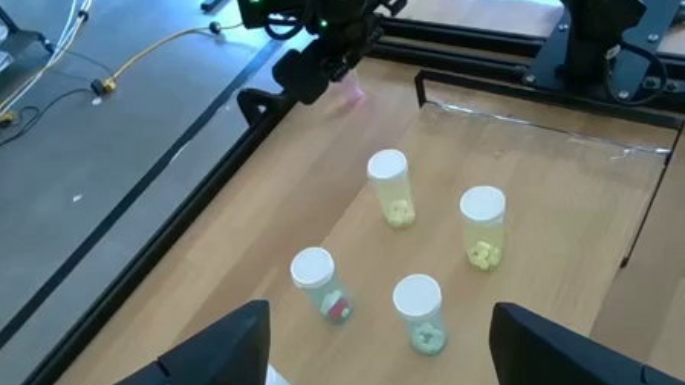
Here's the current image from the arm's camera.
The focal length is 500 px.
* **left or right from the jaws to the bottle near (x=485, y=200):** Right
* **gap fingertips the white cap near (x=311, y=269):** 7.6 in
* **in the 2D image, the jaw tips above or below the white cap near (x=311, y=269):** Below
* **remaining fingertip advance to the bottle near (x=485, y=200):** 7.5 in
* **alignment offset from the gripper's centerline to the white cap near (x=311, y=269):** 1.0 in left; 2.4 in down
